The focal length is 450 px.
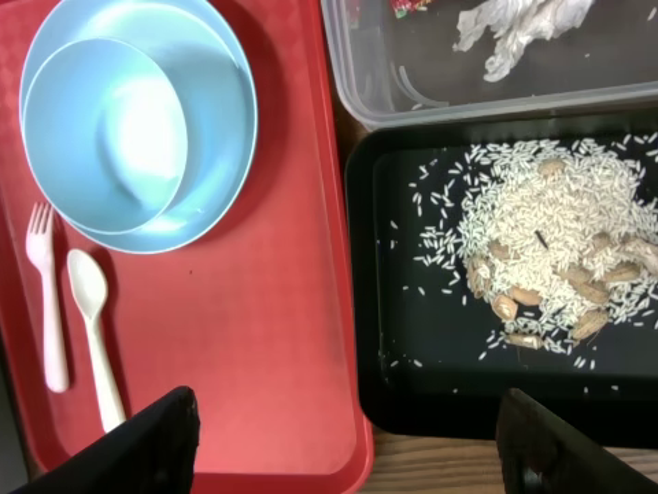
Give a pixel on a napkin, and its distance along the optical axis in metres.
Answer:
(514, 28), 0.236 metres

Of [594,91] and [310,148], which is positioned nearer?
[594,91]

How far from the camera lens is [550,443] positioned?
0.069m

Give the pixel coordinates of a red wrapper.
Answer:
(413, 7)

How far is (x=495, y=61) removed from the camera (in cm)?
24.0

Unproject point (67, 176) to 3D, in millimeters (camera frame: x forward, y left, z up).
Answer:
(314, 181, 49)

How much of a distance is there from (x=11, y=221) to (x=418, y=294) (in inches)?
13.04

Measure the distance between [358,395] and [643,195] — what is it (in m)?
0.207

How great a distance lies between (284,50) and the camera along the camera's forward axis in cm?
29.1

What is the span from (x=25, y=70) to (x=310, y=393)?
30.3 cm

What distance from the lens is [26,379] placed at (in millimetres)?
389

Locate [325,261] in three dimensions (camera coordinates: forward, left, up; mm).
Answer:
(307, 2, -10)

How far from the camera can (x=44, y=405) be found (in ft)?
1.284

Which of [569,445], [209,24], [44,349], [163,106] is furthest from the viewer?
[44,349]

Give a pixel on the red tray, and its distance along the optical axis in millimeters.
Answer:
(255, 342), 331 millimeters

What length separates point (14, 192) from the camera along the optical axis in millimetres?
364

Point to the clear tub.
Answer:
[531,89]

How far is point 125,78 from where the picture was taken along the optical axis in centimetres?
31.8

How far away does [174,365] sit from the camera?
1.156 ft

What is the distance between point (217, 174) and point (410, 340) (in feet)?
0.571

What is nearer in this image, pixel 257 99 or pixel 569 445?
pixel 569 445
